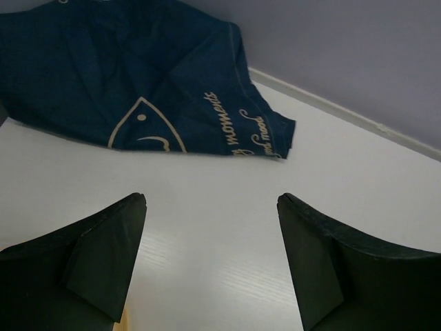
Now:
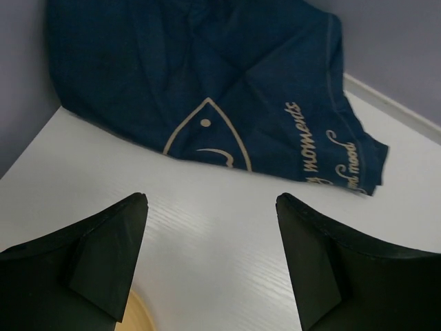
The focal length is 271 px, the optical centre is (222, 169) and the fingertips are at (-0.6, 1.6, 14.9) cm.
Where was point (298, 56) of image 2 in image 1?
[209, 56]
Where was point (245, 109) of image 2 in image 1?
[172, 102]
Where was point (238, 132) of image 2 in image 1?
[169, 120]
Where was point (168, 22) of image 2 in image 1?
[98, 39]
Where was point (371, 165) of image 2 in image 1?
[278, 131]
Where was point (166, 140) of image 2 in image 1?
[109, 135]
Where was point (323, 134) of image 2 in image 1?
[237, 112]
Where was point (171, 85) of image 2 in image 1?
[108, 89]
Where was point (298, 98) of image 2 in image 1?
[214, 89]
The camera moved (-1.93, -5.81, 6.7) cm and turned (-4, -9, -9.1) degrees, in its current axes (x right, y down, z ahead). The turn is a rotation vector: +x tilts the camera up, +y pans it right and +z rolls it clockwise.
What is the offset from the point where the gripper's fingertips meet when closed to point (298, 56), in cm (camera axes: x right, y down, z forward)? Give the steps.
Match in image 1: (209, 56)
Lens distortion: small
Corrected for the turn = (209, 56) rotated by (4, 9, 9.1) degrees = (272, 35)
Disparity in x = 272 − 298 = -26 px
Pixels from centre = 272 − 222 = 50 px
Depth = (focal length × move right − pixels from centre × move ahead) ÷ disparity = (271 × (-1.93) − 50 × 6.7) ÷ (-26) = (-523.03 − 335) ÷ (-26) = -858.03 ÷ (-26) = 33.0 cm
Right of the camera ≈ 9.4 cm
Down from the camera ≈ -13.9 cm
From the fingertips = (right, down, depth) − fingertips = (9.4, -13.9, 33.0) − (-0.6, 1.6, 14.9) = (10.0, -15.5, 18.1) cm
Between the fingers? no
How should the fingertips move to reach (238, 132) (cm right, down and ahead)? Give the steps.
Match in image 1: (169, 120)
Lens distortion: small
Corrected for the turn = (169, 120) rotated by (4, 9, 9.1) degrees = (221, 97)
Disparity in y = 97 − 132 = -35 px
Pixels from centre = 97 − 169 = -72 px
Depth = (focal length × move down − pixels from centre × move ahead) ÷ disparity = (271 × (-5.81) − (-72) × 6.7) ÷ (-35) = (-1574.51 − (-482.4)) ÷ (-35) = -1092.11 ÷ (-35) = 31.2 cm
Right of the camera = (x − centre x) × depth ÷ focal length = (238 − 222) × 31.2 ÷ 271 = 1.8 cm
Down from the camera = (y − centre y) × depth ÷ focal length = (132 − 169) × 31.2 ÷ 271 = -4.3 cm
From the fingertips = (right, down, depth) − fingertips = (1.8, -4.3, 31.2) − (-0.6, 1.6, 14.9) = (2.4, -5.9, 16.3) cm
Between the fingers? no
